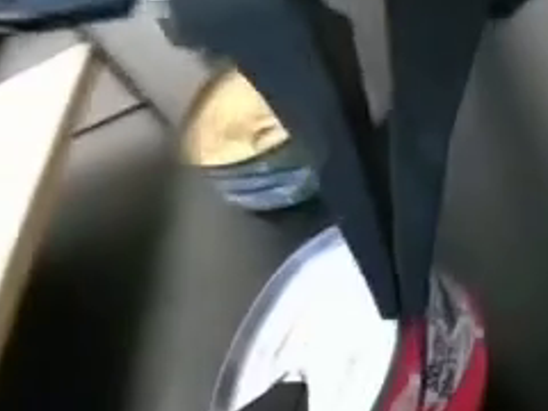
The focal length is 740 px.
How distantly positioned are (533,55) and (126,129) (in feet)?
0.78

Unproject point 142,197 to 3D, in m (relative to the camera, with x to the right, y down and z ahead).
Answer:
(-0.064, -0.003, 0.387)

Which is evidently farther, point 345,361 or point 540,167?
point 540,167

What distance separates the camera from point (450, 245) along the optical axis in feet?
0.84

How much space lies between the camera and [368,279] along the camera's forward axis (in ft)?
0.54

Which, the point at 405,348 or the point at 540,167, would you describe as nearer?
the point at 405,348

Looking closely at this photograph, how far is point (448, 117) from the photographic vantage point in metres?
0.15

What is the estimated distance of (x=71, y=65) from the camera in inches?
16.83

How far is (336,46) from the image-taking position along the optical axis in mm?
166

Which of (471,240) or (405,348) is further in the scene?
(471,240)

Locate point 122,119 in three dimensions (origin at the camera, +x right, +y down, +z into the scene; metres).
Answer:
(-0.085, -0.048, 0.455)

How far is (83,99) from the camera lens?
0.41 m

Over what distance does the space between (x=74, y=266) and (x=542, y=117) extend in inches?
9.22

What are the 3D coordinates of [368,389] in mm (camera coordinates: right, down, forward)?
(21, 41, 162)

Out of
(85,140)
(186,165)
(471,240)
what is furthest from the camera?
(85,140)

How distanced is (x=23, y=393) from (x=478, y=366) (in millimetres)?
231

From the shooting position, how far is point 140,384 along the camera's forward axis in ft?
0.98

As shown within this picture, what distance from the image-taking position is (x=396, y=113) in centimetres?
15.0

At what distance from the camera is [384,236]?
16.2 centimetres

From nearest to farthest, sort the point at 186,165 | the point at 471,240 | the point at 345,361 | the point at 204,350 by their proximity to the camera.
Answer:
the point at 345,361 → the point at 471,240 → the point at 204,350 → the point at 186,165

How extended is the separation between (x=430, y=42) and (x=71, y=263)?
280 millimetres

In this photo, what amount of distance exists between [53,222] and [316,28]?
298 mm

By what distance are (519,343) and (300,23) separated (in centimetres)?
12.2
